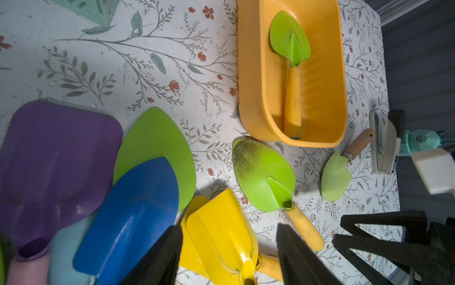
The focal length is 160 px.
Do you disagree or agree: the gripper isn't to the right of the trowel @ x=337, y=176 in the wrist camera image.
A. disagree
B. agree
B
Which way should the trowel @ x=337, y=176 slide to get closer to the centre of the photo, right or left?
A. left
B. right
A
